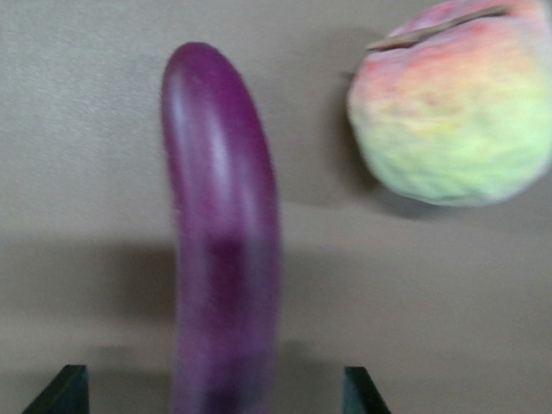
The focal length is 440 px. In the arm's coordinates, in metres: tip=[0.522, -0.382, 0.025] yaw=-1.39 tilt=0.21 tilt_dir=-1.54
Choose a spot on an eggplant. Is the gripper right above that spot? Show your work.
Eggplant: pixel (224, 308)
Spot straight below the gripper: (216, 377)
Error right in the image ≈ 0.003 m
Error up in the image ≈ 0.028 m
Image right, in the arm's axes = (cos(yaw), sin(yaw)) = (cos(-1.39), sin(-1.39)) = (0.180, -0.984)
Image up, in the arm's axes = (-sin(yaw), cos(yaw)) = (0.984, 0.180)
Move = error right × image right + error up × image up = 0.003 × (0.180, -0.984) + 0.028 × (0.984, 0.180) = (0.028, 0.002) m
Target = tip + move = (0.522, -0.382) + (0.028, 0.002) = (0.550, -0.380) m
Distance to move = √(0.028² + 0.002²) = 0.028 m
Lined up (within 0.02 m)? 0.028 ≥ 0.02, so no
